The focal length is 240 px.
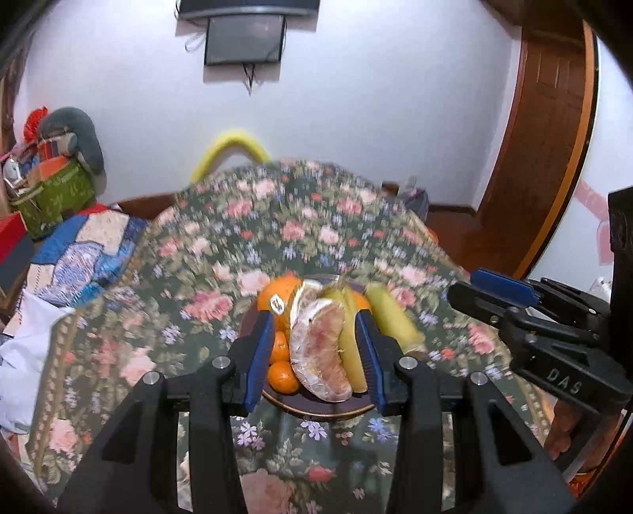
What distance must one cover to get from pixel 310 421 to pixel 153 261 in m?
0.392

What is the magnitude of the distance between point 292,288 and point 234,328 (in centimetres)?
8.6

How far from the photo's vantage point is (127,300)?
269mm

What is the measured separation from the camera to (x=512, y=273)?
1472 mm

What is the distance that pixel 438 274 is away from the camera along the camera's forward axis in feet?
1.295

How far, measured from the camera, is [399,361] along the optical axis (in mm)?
76

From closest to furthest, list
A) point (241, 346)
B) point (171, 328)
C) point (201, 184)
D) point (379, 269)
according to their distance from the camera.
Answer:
point (241, 346) → point (171, 328) → point (379, 269) → point (201, 184)

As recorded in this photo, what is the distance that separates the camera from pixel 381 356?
0.081 m

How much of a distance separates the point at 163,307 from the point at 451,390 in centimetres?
30.3

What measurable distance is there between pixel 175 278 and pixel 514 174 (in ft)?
7.539

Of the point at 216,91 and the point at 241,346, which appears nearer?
the point at 241,346

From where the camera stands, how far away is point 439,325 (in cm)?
30.2

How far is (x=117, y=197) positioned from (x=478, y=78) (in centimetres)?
271.9

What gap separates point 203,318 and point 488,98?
2287 mm

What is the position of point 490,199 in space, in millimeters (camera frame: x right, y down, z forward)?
(1579, -512, 1775)

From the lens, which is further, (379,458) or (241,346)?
(379,458)

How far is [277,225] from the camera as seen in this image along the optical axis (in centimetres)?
44.9

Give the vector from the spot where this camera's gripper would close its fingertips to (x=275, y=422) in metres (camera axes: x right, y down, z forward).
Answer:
(-0.039, 0.122, 0.056)

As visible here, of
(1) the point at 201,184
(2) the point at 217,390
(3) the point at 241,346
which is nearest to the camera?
(2) the point at 217,390

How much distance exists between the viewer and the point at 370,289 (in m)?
0.291

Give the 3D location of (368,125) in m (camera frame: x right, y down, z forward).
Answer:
(0.322, -0.811, 1.349)

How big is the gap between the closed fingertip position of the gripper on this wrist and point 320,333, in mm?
70

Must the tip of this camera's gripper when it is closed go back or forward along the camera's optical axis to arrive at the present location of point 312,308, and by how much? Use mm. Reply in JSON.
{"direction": "forward", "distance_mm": 66}

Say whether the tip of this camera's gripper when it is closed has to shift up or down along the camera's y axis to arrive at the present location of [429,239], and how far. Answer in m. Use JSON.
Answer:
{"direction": "up", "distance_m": 0.070}

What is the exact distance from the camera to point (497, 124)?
147.8 cm

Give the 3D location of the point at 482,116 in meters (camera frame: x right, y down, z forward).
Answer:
(1.348, -1.137, 1.405)

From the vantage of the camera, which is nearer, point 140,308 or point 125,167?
point 140,308
